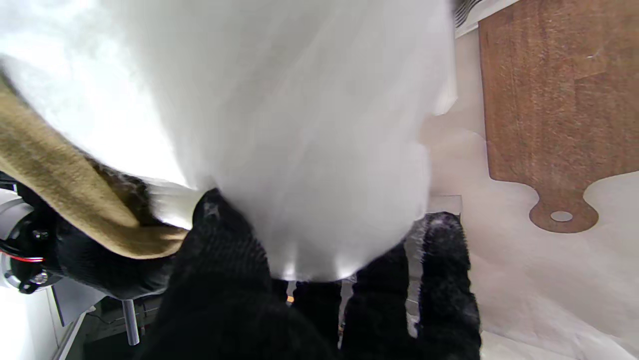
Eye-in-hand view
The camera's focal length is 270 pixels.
Along the viewing direction, how far away is the spot at (443, 181)?
Answer:
468 millimeters
Along the viewing direction, how far away is the spot at (578, 91)?
Answer:
315 millimeters
Along the viewing direction, how far away is the spot at (537, 190)?
Answer:
359 millimeters
Along the viewing direction, how far away is the spot at (599, 14)?
Answer:
294 millimeters
Along the viewing direction, how far away is the spot at (595, 219)?
Answer:
317 millimeters
Along the viewing direction, how far away is the spot at (478, 283)?
Answer:
437 millimeters
Between the spot at (599, 14) and the spot at (595, 219), what's the distance?
Answer:
231 millimeters
